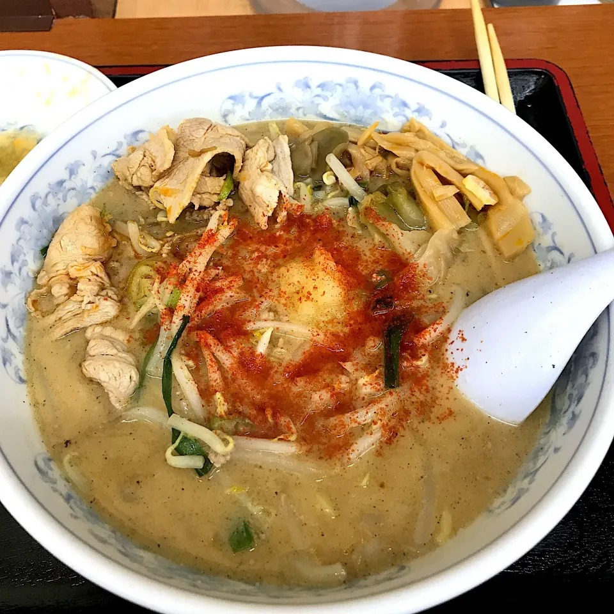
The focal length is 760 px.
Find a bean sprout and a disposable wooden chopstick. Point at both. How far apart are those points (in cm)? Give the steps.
Bean sprout: at (203, 434), depth: about 24.9 cm
Disposable wooden chopstick: at (500, 71), depth: about 32.8 cm
Offset in the image plane: about 18.5 cm
Depth offset = 32.8 - 24.9 = 7.9 cm
Distance = sqrt(offset in the image plane^2 + depth offset^2) = sqrt(18.5^2 + 7.9^2) = 20.1 cm
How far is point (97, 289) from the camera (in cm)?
28.0
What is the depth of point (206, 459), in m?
0.25
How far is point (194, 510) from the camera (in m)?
0.24
